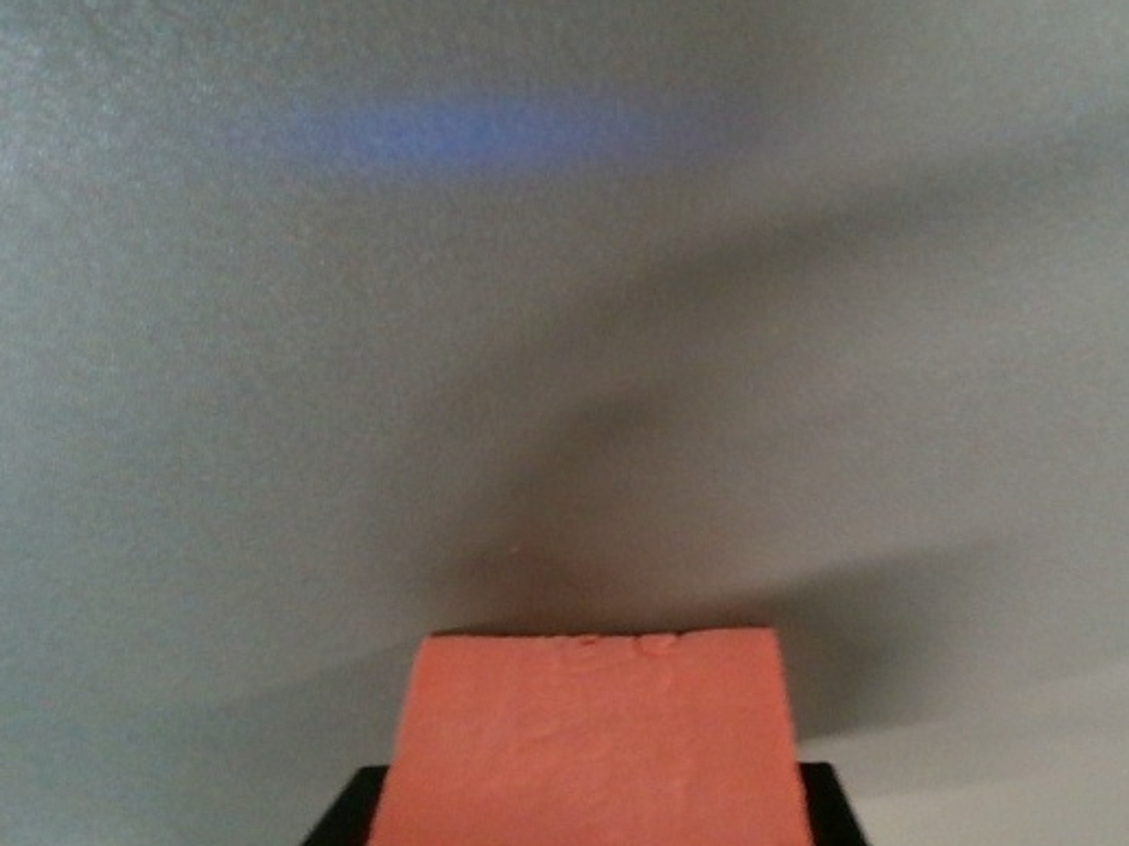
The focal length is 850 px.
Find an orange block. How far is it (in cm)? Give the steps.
Position in the image: (591, 840)
Edges: (375, 817), (806, 817)
Apparent size = 806 - 375 = 431 px
Real size ≈ 6.0 cm
Distance from the camera = focal length * real size / apparent size = 850 * 6.0 / 431 = 11.8 cm
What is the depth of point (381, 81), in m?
0.093
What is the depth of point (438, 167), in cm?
9.9
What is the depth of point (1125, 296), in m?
0.110
